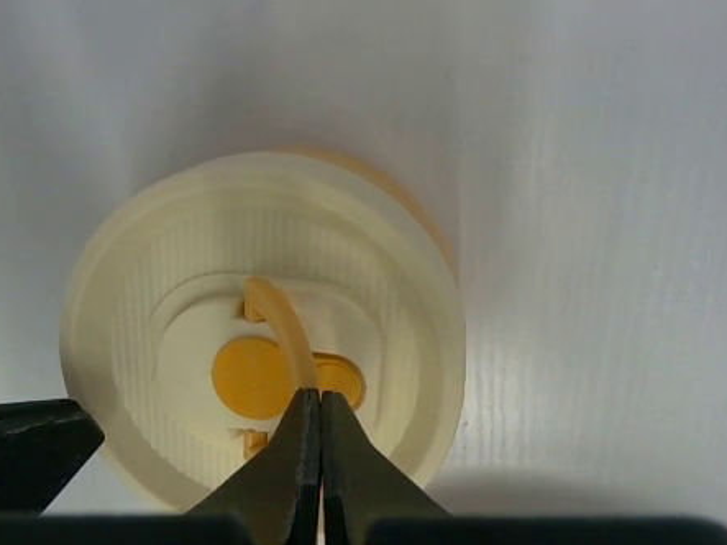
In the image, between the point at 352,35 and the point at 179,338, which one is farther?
the point at 352,35

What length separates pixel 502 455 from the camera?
0.796 ft

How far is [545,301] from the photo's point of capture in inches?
8.84

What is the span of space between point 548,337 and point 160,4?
173mm

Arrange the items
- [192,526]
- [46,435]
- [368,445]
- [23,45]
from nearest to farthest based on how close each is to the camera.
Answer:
1. [192,526]
2. [368,445]
3. [46,435]
4. [23,45]

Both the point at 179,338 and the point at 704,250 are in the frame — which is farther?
the point at 704,250

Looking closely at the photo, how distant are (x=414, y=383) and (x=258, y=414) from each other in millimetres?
44

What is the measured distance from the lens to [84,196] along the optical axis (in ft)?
0.775

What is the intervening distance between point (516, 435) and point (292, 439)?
0.153 m

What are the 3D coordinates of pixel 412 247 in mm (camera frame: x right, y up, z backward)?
(12, 6, -159)

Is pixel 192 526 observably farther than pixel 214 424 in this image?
No

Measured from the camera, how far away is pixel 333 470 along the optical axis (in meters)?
0.093

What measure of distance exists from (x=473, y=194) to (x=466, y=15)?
5.5 cm

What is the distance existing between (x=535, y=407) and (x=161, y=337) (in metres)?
0.137

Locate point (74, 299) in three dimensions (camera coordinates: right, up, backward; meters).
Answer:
(-0.080, -0.007, -0.174)

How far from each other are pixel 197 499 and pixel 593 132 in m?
0.167

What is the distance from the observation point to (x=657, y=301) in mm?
219

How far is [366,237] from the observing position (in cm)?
16.0

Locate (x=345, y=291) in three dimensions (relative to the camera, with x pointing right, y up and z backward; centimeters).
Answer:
(-0.5, -0.5, -16.4)

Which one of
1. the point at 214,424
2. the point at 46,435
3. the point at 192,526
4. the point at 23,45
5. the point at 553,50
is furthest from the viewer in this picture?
the point at 23,45

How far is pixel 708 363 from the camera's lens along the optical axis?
8.77 inches

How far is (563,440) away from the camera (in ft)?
0.780

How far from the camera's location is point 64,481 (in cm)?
16.7
